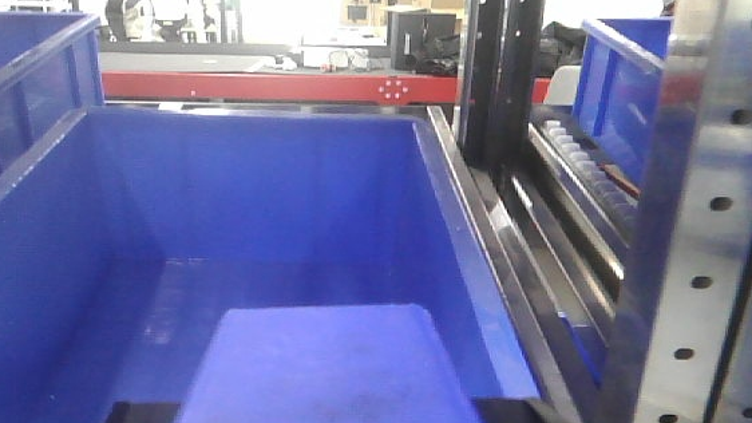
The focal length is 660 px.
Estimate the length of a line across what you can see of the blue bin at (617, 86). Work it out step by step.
Physical size ≈ 22.1 cm
Edge pixels: (608, 154), (628, 19)
Size in pixels = √((628 - 608)² + (154 - 19)²) = 136 px
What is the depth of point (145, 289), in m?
0.672
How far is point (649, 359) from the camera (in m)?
0.420
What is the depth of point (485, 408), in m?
0.103
